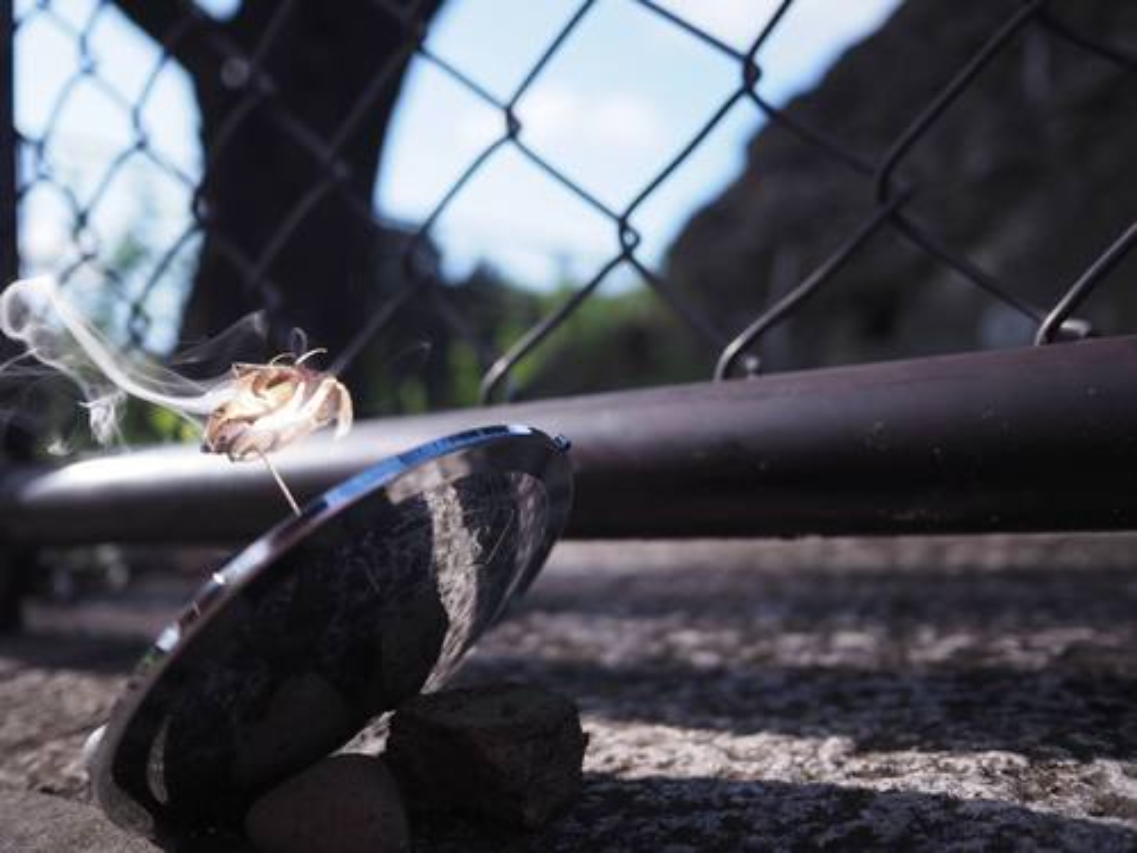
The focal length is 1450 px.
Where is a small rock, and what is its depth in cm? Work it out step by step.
Location: (490, 751)
Edges: (387, 744), (583, 758)
Apparent size = √((583 − 387)² + (758 − 744)²) = 196 px
Physical size ≈ 3.9 cm
Distance from the camera = focal length × physical size / apparent size = 1450 × 3.9 / 196 = 28.9 cm
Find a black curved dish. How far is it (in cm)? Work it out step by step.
Location: (330, 626)
Edges: (103, 808), (562, 440)
Apparent size = √((562 − 103)² + (808 − 440)²) = 588 px
Physical size ≈ 10.5 cm
Distance from the camera = focal length × physical size / apparent size = 1450 × 10.5 / 588 = 25.9 cm
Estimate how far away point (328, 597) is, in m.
0.251
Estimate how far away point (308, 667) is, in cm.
26.0
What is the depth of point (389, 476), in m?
0.238
